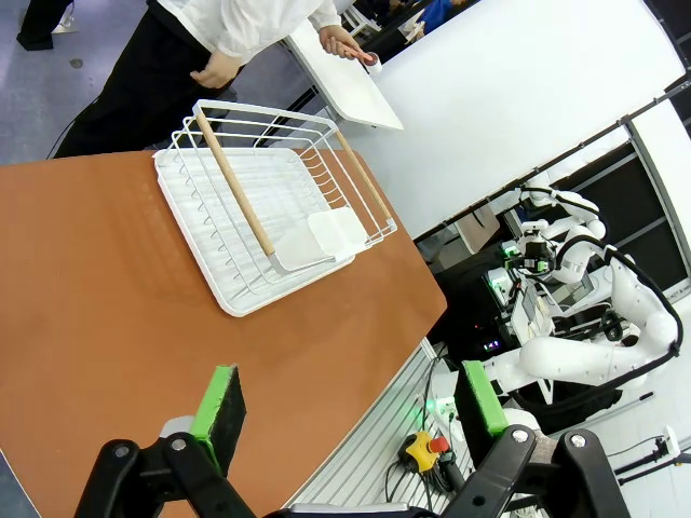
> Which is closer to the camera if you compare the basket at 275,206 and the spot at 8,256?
spot at 8,256
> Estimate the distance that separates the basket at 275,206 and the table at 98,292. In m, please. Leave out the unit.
0.421
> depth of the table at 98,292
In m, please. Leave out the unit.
0.432
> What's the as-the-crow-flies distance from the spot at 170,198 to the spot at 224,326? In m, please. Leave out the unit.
0.220
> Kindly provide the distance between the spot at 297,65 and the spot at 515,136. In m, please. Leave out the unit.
2.198
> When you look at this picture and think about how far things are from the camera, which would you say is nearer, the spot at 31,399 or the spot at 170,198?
spot at 31,399
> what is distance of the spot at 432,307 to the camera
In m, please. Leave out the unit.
1.136
